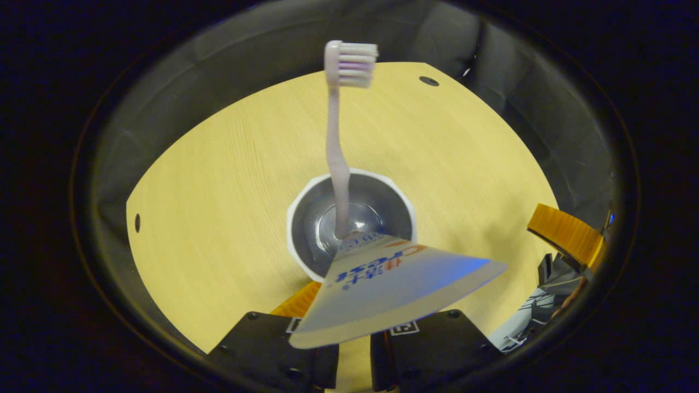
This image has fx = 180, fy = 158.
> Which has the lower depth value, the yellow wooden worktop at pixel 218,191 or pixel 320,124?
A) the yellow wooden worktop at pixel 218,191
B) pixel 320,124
A) the yellow wooden worktop at pixel 218,191
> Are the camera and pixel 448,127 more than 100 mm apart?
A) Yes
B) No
A) Yes
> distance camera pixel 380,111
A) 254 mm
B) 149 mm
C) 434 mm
A) 254 mm
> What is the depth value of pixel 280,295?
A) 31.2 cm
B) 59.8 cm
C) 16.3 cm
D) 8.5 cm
C) 16.3 cm
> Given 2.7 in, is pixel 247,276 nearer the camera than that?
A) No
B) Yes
A) No
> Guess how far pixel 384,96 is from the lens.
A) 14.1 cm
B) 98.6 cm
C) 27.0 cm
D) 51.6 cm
C) 27.0 cm
